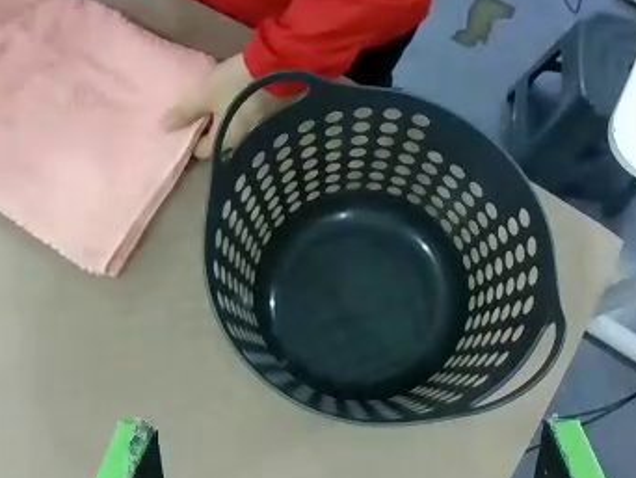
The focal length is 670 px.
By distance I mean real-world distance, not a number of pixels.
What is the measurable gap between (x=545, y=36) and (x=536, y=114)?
0.33 m

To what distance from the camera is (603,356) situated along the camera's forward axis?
1.58 metres

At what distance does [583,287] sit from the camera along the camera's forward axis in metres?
0.67

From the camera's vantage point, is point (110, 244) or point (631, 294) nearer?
point (110, 244)

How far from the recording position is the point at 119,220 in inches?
25.67

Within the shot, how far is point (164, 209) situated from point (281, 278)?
5.56 inches

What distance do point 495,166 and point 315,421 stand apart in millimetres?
294

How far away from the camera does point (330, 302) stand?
64.9 centimetres

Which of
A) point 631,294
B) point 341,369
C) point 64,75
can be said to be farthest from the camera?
point 631,294

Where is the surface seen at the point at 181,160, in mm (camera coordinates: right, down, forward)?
(-139, -80, 671)

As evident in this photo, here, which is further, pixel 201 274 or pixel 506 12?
pixel 506 12

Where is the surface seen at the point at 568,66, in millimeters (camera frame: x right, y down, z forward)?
(527, -369, 1327)

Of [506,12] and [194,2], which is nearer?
[194,2]

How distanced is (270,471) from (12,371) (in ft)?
0.92

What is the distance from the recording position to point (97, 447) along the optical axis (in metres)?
0.61

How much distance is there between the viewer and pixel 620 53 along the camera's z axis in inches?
50.80

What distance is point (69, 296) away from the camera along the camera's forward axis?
64.9 cm

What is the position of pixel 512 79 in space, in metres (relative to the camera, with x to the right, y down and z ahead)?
(0.522, -0.434, 1.732)

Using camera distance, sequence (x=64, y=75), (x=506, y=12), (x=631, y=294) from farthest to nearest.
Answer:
(x=506, y=12) > (x=631, y=294) > (x=64, y=75)

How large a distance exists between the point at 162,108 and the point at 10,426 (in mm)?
367

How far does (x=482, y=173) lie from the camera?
525 millimetres

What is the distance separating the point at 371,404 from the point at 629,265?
1.27m

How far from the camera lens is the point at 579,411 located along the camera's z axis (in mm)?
1541
